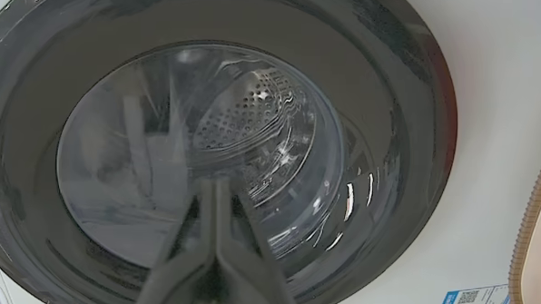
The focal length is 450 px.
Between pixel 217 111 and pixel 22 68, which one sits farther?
pixel 217 111

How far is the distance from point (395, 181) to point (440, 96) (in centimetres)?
11.0

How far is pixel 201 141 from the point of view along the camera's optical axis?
0.48 meters

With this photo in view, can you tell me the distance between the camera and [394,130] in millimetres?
445

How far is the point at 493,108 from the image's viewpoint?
455mm

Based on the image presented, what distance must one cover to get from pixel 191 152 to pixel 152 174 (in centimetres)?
5.2

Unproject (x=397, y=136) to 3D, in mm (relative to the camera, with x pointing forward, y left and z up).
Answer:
(448, -121, 16)

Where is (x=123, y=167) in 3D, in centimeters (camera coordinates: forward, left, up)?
(46.6, 15.6, -1.7)

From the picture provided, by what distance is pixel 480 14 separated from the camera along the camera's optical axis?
39.5cm

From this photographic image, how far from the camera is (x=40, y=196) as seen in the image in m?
0.43

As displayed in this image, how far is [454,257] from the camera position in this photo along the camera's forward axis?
586 millimetres

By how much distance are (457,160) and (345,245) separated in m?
0.15

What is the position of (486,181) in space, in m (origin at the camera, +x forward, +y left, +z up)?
(0.514, -0.230, -0.031)

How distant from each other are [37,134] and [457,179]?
428 mm

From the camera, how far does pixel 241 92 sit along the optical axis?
45.4cm

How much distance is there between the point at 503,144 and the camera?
485 mm

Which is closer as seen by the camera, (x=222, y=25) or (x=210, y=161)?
(x=222, y=25)

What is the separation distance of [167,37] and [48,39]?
0.09m

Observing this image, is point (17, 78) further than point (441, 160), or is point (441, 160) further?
point (441, 160)

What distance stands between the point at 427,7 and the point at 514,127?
0.562ft

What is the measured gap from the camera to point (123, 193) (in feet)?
1.59
